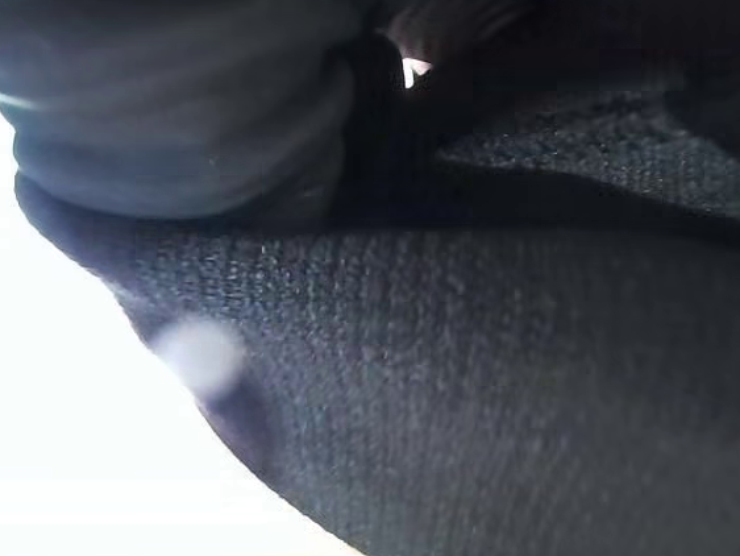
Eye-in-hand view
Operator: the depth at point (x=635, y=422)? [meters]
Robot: 0.046 meters
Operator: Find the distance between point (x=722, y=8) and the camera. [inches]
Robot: 1.9 inches
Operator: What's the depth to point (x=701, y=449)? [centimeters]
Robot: 4.5 centimeters
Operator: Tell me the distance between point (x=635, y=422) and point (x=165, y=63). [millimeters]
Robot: 61 millimeters
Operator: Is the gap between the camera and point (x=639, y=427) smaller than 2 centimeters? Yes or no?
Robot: no
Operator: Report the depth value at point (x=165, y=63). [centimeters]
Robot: 3.9 centimeters
